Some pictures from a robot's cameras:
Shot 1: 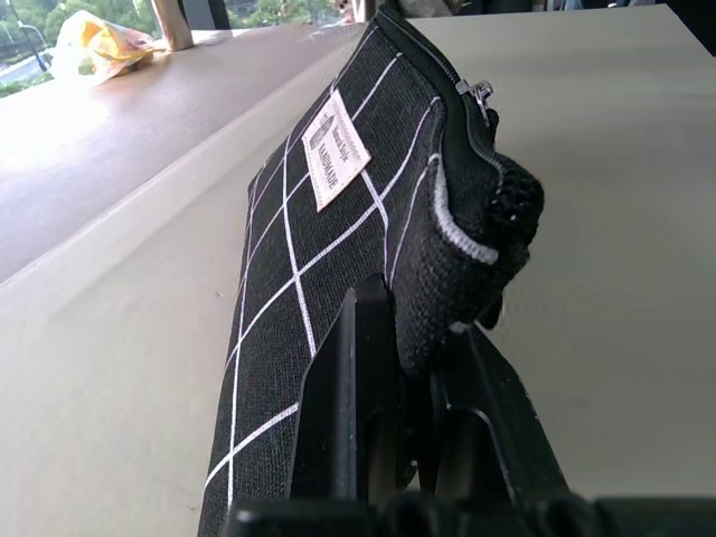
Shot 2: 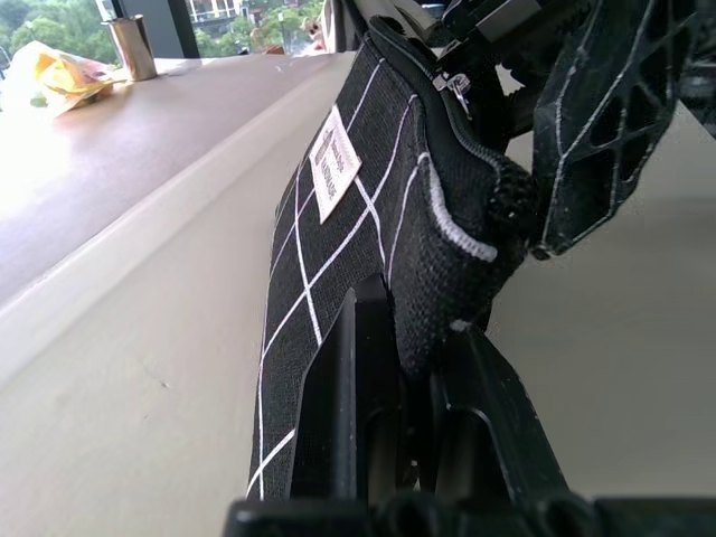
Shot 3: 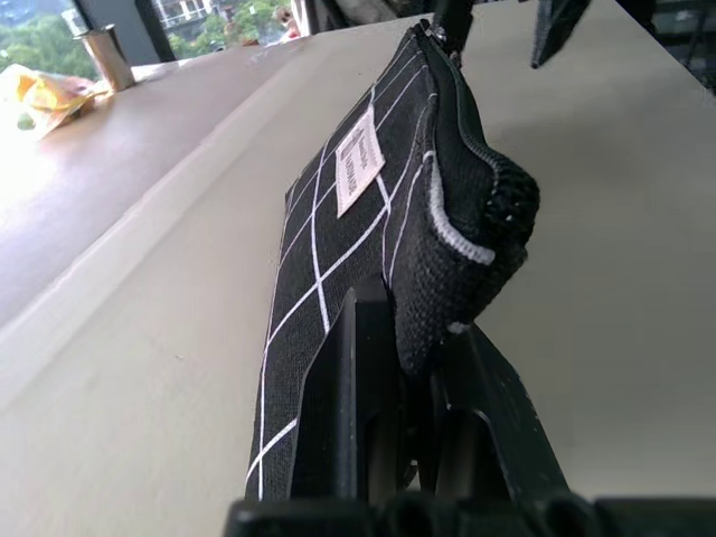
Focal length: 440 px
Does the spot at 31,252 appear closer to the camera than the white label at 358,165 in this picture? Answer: no
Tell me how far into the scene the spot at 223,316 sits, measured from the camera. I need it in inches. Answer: The camera is 7.1 in from the spot at 223,316.
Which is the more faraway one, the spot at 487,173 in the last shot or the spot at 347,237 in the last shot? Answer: The spot at 347,237 in the last shot, it's more distant.
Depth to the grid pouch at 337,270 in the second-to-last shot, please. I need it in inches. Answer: 5.0 in from the camera.
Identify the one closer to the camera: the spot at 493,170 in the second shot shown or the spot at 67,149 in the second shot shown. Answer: The spot at 493,170 in the second shot shown, I think.
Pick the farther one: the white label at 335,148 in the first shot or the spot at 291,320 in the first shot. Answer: My answer is the white label at 335,148 in the first shot.
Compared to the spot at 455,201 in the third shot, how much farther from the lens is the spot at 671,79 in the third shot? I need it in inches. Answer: Approximately 8.3 in.
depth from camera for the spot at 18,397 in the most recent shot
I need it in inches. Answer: Close to 6.6 in.
